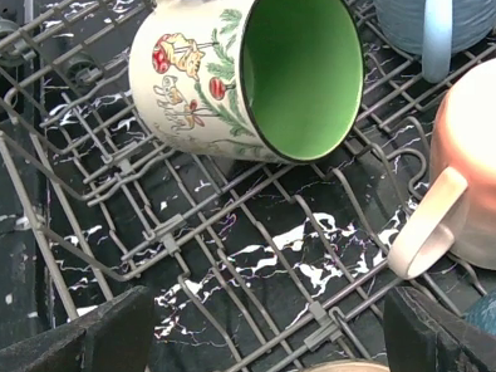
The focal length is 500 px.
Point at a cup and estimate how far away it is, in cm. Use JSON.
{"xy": [240, 77], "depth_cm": 24.0}
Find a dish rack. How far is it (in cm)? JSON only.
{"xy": [263, 257], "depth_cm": 33.9}
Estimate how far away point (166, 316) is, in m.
0.337
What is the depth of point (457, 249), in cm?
28.4
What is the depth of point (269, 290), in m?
0.327
